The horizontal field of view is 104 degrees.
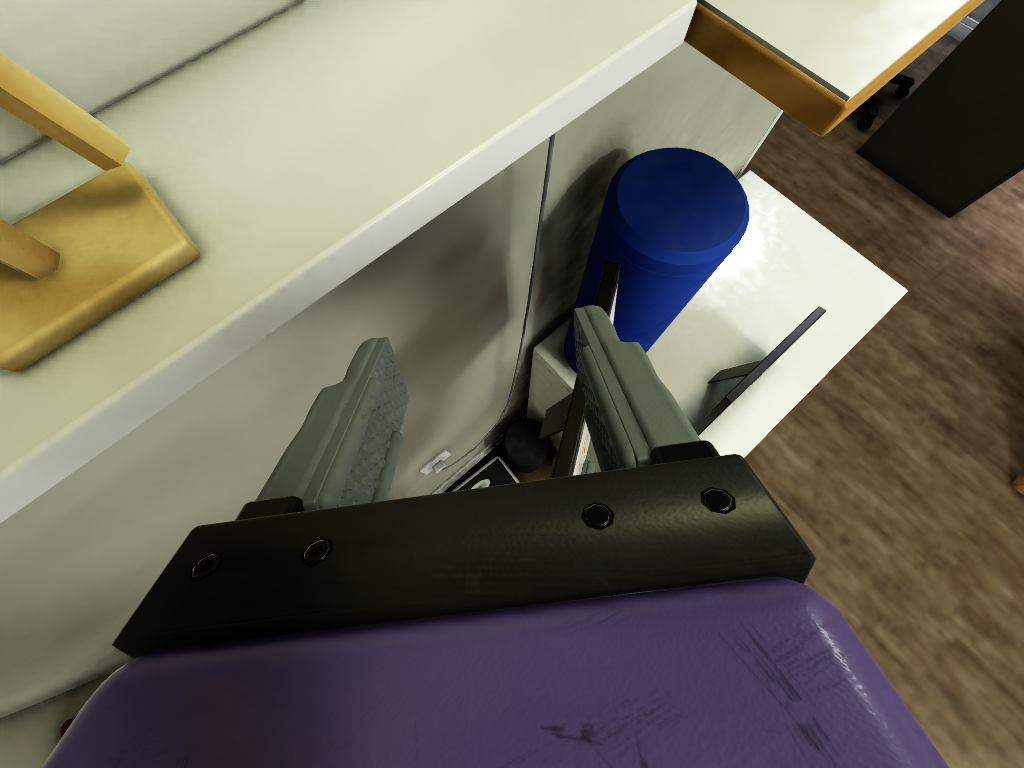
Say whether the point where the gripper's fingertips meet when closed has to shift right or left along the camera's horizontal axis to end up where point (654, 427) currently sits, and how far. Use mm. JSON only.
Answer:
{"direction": "right", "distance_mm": 40}

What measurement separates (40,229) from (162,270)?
43mm

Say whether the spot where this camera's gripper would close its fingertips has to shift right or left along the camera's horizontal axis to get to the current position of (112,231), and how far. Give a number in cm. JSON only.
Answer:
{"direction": "left", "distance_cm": 12.1}

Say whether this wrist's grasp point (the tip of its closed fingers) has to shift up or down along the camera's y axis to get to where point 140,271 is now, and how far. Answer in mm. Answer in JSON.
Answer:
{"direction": "up", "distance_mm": 25}

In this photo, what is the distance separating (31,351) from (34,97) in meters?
0.07

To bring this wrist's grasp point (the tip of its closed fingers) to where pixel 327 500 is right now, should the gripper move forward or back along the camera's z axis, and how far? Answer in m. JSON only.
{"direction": "back", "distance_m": 0.066}

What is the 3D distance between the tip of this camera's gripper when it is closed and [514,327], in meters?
0.57

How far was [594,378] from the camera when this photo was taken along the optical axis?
0.11m

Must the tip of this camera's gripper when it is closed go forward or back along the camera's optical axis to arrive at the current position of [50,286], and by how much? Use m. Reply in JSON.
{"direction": "back", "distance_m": 0.026}

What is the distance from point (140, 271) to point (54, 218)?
3.9 cm

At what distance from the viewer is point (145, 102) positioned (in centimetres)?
15.9

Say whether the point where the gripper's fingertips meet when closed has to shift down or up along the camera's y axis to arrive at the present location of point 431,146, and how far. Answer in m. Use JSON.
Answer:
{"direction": "up", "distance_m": 0.078}

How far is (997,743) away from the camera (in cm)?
125.2

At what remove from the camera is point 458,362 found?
65.5 cm

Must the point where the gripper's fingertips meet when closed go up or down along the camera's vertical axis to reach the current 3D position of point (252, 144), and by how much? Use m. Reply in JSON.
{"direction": "up", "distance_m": 0.079}

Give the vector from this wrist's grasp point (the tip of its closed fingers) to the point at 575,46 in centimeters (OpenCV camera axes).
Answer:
(3.6, -12.7, 1.2)

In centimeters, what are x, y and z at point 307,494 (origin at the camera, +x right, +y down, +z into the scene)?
(-4.4, 2.4, 8.7)

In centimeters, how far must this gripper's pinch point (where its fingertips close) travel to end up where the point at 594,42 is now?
13.7

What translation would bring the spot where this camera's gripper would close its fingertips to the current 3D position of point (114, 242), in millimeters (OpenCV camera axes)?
(-119, -35, -22)

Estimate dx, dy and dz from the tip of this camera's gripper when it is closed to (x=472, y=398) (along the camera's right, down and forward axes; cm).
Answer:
(-7.5, 4.2, 71.7)
